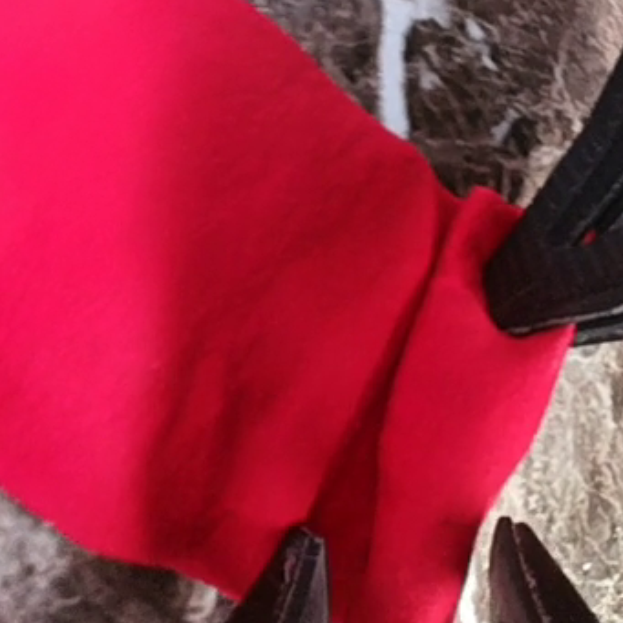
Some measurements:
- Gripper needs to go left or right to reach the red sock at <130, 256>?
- Left
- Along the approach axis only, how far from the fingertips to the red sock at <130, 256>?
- 1.1 cm
